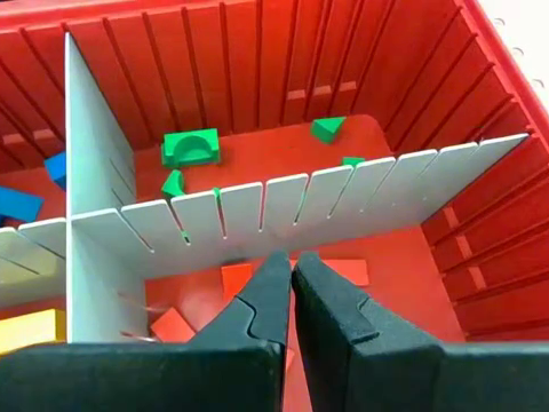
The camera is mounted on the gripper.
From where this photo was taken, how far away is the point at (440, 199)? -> Approximately 297mm.
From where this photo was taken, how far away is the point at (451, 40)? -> Approximately 269mm.
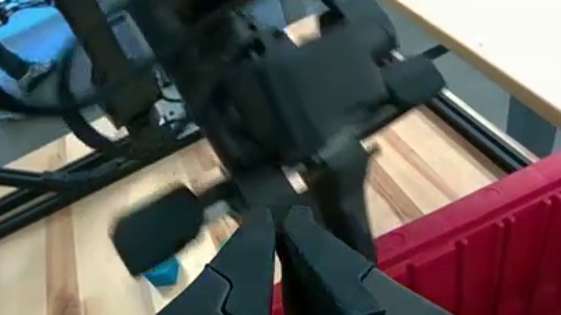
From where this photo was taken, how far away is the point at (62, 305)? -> Approximately 560mm.
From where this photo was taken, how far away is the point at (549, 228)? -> Approximately 315mm.
